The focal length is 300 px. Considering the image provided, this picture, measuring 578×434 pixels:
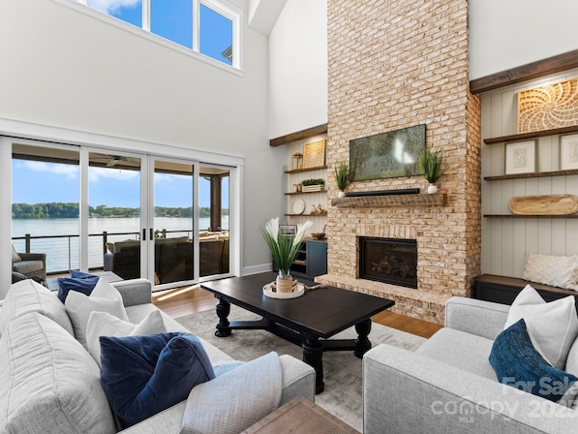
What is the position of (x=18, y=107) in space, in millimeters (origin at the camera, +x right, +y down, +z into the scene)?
(-3121, -1270, 3513)

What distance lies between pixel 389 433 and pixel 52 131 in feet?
14.9

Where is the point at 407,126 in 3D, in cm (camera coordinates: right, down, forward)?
(156, -119, 395)

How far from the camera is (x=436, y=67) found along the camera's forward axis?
3.67 m

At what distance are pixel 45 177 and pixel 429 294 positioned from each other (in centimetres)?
497

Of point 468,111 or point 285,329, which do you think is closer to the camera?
point 285,329

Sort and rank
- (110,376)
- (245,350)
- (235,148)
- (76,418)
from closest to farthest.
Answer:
(76,418), (110,376), (245,350), (235,148)

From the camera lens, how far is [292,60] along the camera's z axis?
18.3ft

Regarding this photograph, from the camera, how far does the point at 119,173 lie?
4333 mm

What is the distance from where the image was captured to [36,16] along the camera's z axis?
11.8 feet

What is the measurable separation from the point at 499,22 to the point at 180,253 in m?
5.21

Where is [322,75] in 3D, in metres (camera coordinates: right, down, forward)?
(0.57, -2.40, 5.08)

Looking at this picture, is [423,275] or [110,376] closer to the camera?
[110,376]

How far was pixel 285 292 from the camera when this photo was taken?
8.56ft

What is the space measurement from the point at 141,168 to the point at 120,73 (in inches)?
51.8

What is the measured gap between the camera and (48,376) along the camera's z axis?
0.80 m

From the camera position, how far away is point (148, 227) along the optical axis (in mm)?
4560

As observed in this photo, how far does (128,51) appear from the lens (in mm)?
4289

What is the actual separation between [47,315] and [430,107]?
4116 millimetres

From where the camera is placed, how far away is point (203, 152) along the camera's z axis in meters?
5.09

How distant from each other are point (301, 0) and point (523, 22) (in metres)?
3.70

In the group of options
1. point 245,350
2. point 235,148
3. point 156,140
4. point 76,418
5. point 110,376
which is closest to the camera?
point 76,418

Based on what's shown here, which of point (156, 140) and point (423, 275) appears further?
point (156, 140)
